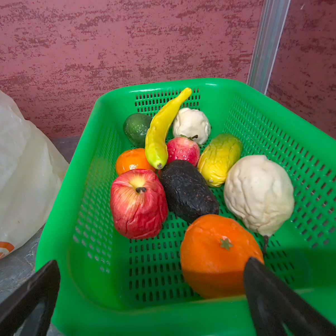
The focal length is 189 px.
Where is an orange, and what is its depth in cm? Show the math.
Position in the image: (217, 256)
Edge pixels: (196, 292), (239, 224)
Size in pixels = sqrt((239 - 196)^2 + (292 - 224)^2) = 80 px
Actual size ≈ 6.6 cm
Depth = focal length * actual size / size in pixels = 189 * 6.6 / 80 = 15.6 cm
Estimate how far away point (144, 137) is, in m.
0.338
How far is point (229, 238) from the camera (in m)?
0.162
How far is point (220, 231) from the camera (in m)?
0.166
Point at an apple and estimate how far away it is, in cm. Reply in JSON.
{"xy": [138, 204], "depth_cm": 18.5}
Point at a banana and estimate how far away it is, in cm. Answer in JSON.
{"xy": [163, 128], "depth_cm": 30.7}
